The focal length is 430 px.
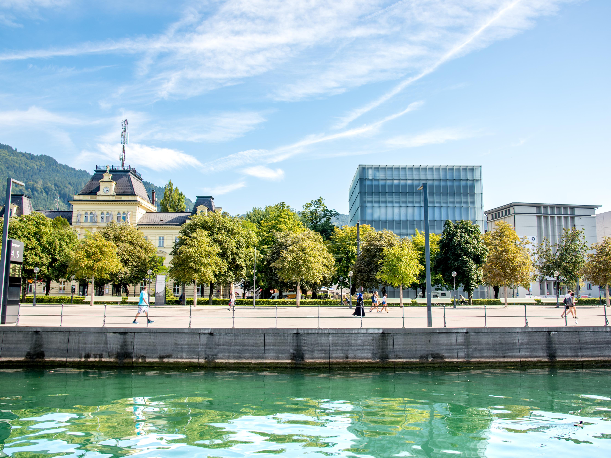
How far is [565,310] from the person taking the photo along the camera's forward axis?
20424 millimetres

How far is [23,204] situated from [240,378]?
73.7 meters

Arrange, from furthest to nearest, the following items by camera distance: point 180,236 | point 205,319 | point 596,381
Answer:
point 180,236 > point 205,319 > point 596,381

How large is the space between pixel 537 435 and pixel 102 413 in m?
11.0

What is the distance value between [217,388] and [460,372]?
956 centimetres

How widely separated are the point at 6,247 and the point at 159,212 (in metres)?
57.8

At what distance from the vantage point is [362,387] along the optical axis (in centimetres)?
1463

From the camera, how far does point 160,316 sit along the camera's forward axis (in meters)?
27.0

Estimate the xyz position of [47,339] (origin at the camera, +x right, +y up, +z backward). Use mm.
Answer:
(-10790, -4613, -17970)

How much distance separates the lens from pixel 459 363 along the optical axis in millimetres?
17756

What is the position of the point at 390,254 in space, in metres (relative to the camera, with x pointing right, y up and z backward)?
(8.84, -2.67, -44.08)

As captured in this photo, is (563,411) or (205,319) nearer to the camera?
(563,411)

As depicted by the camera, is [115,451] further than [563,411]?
No

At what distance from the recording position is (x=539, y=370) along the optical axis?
17.5 m

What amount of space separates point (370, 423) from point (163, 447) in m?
4.96

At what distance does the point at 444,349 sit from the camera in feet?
58.6

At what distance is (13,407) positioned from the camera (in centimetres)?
1208

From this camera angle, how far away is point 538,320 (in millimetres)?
23682

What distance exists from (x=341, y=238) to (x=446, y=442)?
5292 centimetres

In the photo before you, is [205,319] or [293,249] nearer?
[205,319]

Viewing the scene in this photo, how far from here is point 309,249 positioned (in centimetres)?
4347

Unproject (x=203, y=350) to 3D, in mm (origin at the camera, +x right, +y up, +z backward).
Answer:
(-4253, -5066, -17865)

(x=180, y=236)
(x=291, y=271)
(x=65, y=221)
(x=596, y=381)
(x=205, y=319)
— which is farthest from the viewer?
(x=65, y=221)
